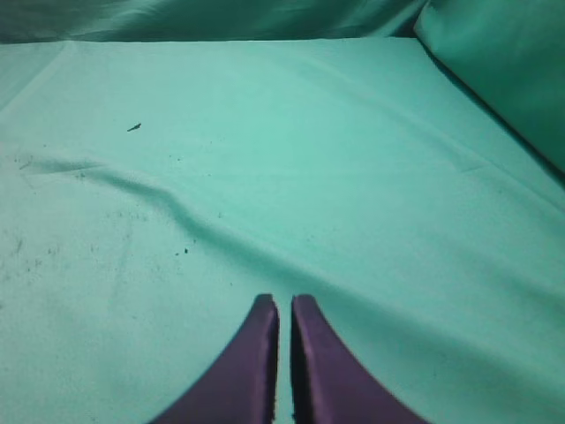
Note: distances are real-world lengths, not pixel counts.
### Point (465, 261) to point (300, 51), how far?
400 millimeters

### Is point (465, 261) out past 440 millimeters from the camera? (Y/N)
N.

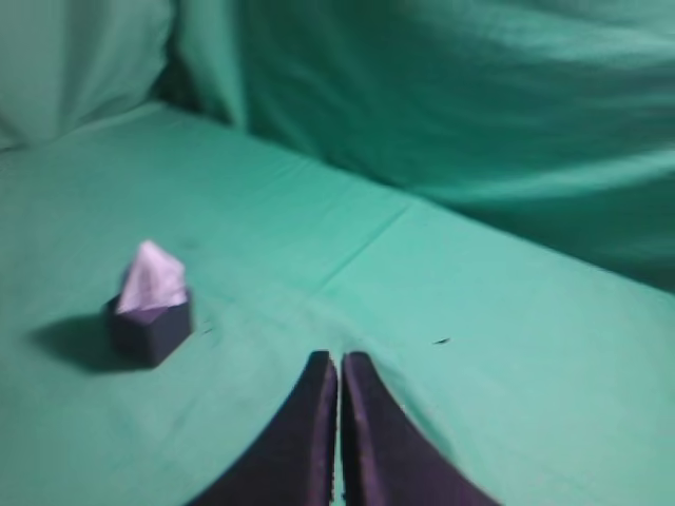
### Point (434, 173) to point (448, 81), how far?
143 millimeters

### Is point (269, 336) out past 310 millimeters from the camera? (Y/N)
Y.

